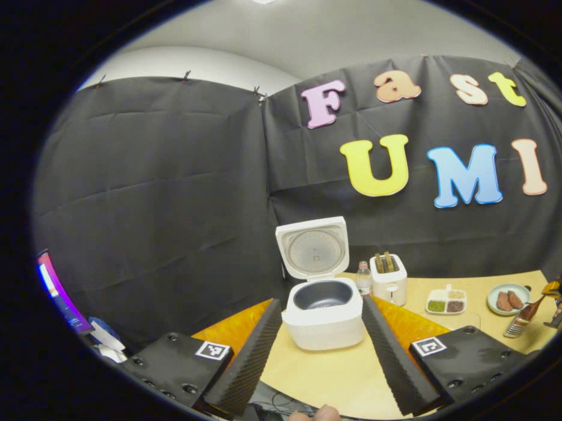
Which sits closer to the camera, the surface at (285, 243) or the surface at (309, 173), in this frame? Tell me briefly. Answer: The surface at (285, 243), I think.
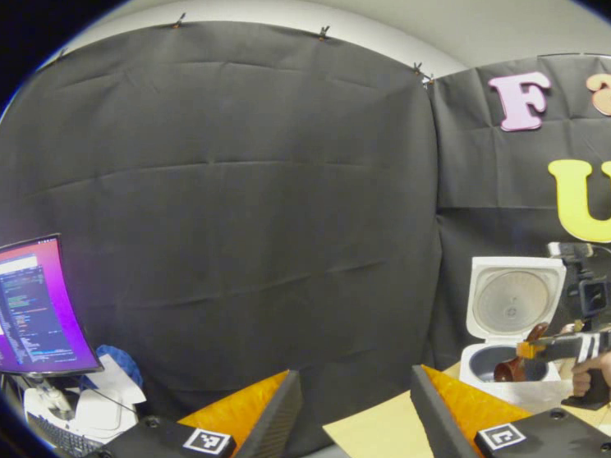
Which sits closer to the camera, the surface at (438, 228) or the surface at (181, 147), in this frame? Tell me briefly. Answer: The surface at (181, 147), I think.
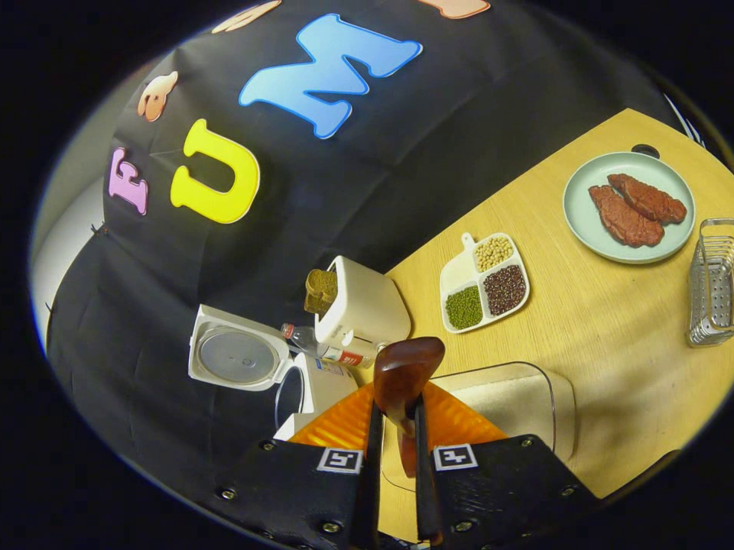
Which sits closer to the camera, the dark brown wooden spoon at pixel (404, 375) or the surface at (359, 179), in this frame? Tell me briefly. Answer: The dark brown wooden spoon at pixel (404, 375), I think.
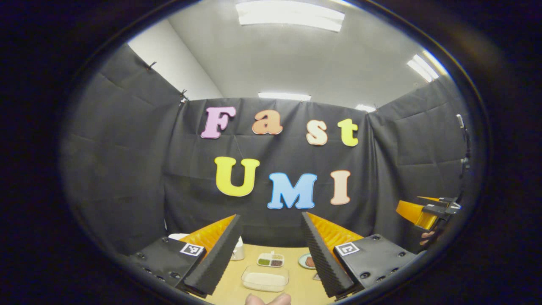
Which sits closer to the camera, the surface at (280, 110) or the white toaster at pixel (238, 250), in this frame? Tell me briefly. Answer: The white toaster at pixel (238, 250), I think.
